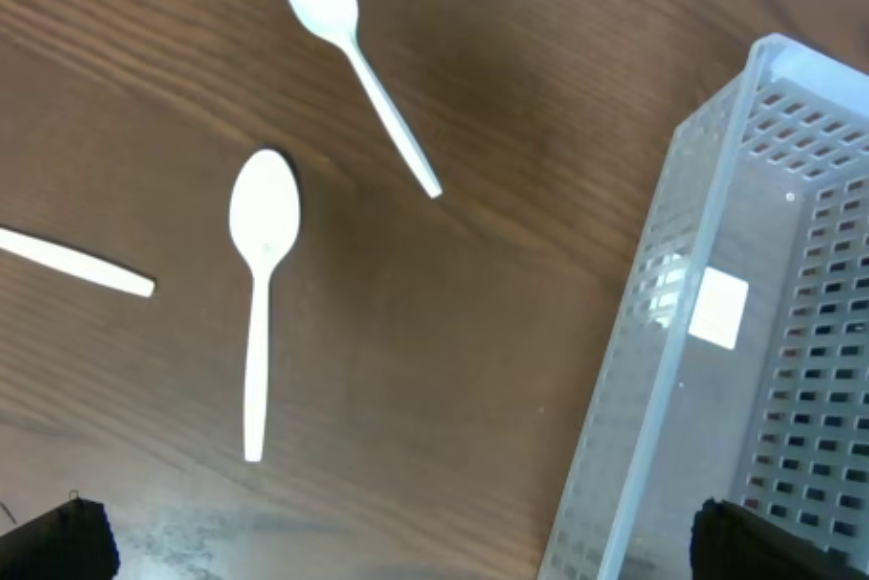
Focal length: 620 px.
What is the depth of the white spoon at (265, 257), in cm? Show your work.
Actual size ≈ 15.4 cm
Endpoints: (265, 150), (265, 427)
Size in the image = 427 - 150 = 277 px
Distance = focal length · actual size / size in the image = 620 · 15.4 / 277 = 34.5 cm
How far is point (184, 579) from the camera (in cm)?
32.4
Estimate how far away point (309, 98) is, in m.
0.363
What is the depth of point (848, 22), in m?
0.431
